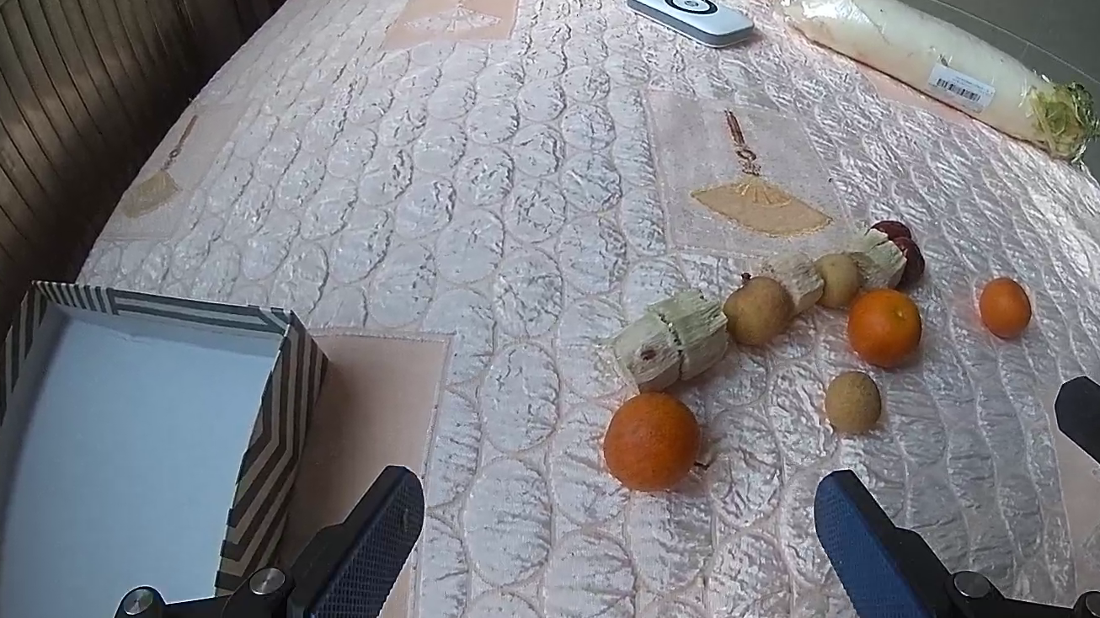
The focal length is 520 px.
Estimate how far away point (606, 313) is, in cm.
21.3
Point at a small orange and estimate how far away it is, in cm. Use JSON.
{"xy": [651, 443], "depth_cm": 15.7}
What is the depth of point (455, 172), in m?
0.25
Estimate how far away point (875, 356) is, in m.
0.20
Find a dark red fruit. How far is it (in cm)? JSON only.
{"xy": [909, 248], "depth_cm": 22.3}
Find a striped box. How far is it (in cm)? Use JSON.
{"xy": [258, 511], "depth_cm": 13.4}
